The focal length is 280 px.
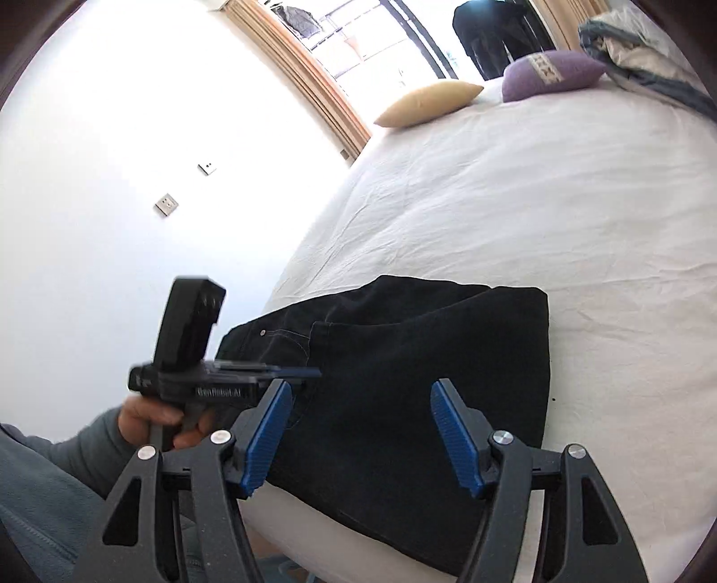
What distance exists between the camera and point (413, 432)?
7.33 inches

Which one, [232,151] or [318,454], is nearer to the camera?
[318,454]

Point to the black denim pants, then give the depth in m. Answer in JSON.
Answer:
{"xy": [403, 381], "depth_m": 0.210}

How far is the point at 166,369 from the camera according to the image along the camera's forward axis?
0.522 feet

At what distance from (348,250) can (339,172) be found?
1.745 metres

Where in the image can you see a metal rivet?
[262,332]

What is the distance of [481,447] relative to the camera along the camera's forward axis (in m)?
0.070

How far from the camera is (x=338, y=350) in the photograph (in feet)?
0.883

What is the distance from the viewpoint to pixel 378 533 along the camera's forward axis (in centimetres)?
14.4

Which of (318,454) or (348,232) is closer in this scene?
(318,454)

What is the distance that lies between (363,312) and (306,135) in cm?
190.9

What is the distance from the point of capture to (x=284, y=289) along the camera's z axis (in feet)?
1.696

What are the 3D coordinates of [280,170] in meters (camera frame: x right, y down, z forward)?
(-0.471, -0.816, 1.463)

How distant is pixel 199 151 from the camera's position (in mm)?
1032

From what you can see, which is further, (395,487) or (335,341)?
(335,341)

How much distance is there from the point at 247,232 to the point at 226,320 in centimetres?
44.8

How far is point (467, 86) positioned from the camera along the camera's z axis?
0.638 metres

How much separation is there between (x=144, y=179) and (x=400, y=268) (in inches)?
46.41

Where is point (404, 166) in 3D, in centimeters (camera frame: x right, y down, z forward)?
(11.2, -33.8, 59.5)

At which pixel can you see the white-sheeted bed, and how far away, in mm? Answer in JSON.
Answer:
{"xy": [538, 202], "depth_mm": 279}
